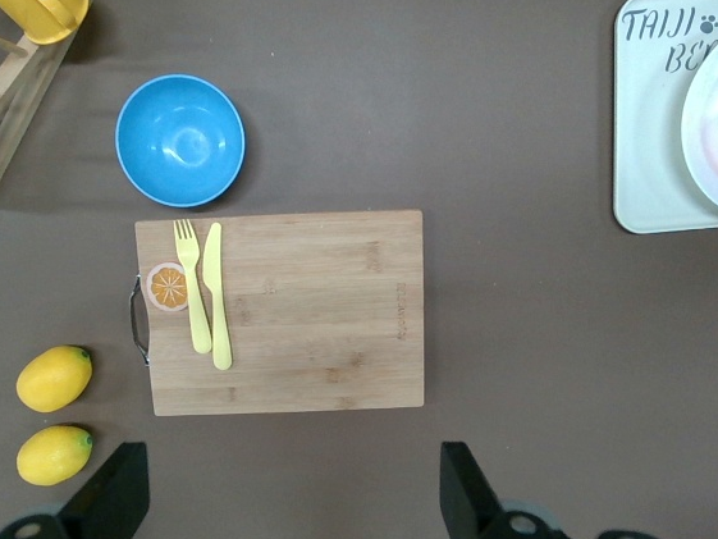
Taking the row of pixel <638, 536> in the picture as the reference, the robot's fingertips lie above it.
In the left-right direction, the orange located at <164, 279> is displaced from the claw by 0.178 meters to the left.
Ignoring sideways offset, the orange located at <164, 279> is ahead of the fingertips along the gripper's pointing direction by 0.410 meters.
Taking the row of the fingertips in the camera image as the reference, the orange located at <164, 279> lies above it.
